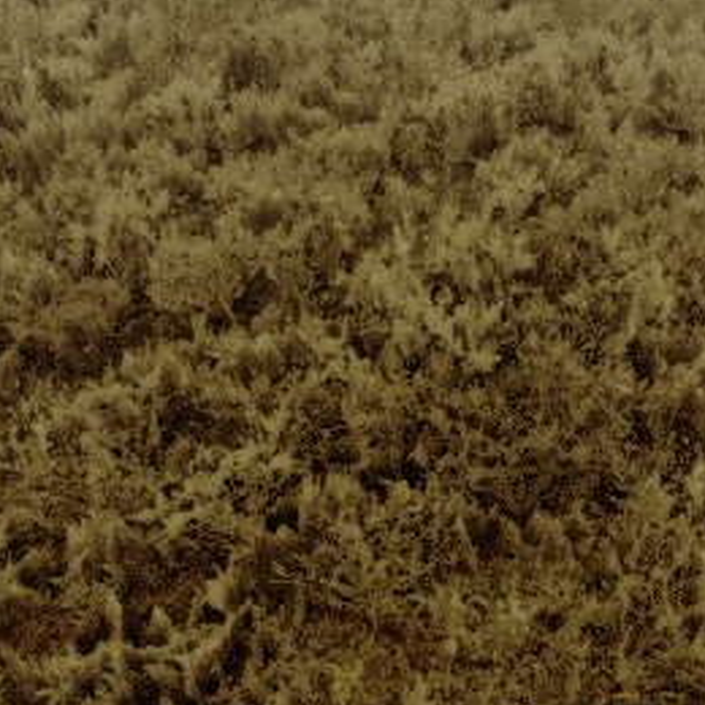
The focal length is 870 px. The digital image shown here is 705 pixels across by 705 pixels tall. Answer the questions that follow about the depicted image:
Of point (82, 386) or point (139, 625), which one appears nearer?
point (139, 625)

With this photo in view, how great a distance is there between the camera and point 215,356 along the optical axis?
4.20 m

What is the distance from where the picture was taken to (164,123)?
5948 millimetres

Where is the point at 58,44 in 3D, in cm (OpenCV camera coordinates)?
(-208, -226, 640)

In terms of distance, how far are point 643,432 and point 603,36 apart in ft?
9.93

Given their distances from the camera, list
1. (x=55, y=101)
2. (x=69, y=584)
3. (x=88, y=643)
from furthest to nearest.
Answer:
(x=55, y=101) > (x=69, y=584) > (x=88, y=643)

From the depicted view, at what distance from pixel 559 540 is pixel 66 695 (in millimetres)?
1900

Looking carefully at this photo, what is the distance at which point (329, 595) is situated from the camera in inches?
139

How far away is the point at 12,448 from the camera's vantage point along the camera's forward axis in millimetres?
4414

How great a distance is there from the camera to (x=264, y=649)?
12.2ft

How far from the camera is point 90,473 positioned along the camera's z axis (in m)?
3.57

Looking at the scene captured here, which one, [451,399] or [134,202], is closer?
[451,399]

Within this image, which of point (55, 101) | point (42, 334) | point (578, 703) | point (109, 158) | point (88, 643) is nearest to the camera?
point (578, 703)

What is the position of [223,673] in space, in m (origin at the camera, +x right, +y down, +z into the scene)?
(-0.43, 1.14, 3.54)

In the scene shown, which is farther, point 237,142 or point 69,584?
point 237,142

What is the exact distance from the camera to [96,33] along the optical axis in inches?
269

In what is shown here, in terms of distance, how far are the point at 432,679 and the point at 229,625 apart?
0.77 m

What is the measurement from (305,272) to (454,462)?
182 centimetres

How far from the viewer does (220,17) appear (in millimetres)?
6063

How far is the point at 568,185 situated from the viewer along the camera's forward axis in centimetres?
531

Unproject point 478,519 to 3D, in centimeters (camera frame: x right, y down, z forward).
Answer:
(55, 68, 377)

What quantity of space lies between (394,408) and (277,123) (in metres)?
2.61

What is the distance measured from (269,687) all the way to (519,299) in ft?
7.43
